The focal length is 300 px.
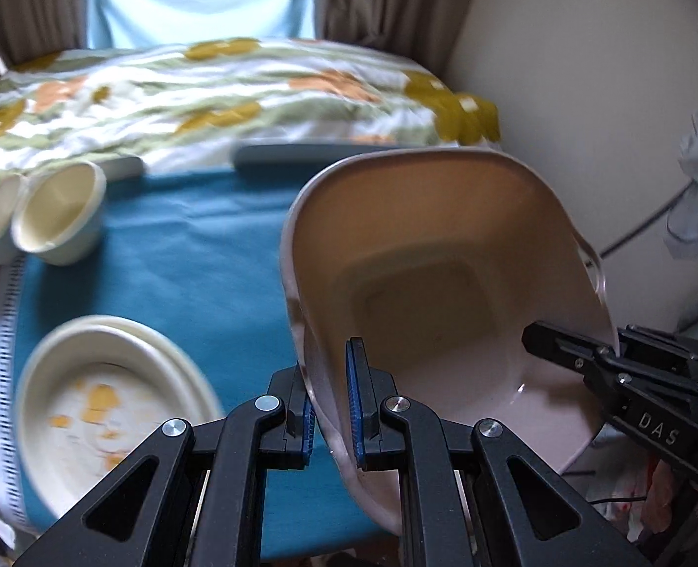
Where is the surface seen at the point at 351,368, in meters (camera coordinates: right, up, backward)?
(0.001, -0.028, -0.099)

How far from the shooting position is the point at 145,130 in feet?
1.74

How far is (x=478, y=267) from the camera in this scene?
0.551ft

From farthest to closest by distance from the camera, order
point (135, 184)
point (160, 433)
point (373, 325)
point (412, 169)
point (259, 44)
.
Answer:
point (259, 44)
point (135, 184)
point (373, 325)
point (412, 169)
point (160, 433)

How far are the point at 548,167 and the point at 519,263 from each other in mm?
885

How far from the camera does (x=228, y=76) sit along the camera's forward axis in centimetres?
67.4

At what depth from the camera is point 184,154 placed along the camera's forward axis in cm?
48.6

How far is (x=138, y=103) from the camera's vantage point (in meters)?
0.56

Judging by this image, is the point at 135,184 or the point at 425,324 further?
the point at 135,184

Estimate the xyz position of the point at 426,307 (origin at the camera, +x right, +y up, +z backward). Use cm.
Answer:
(4.2, -1.3, -15.9)

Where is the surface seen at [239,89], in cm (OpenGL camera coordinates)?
(-29.0, 51.8, -65.5)

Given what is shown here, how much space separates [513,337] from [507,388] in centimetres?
3.1

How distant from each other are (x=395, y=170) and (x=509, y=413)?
144 millimetres

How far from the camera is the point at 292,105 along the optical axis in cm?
58.0

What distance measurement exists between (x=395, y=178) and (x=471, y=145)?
0.75 meters

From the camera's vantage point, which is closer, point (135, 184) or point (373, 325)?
point (373, 325)

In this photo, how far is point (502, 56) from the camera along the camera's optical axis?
0.78 m

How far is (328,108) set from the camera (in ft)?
2.00

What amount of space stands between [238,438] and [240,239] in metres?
0.24

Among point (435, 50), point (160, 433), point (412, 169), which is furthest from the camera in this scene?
point (435, 50)

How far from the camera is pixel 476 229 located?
160mm

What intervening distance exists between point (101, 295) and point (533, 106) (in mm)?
1169

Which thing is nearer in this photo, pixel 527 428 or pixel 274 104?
pixel 527 428
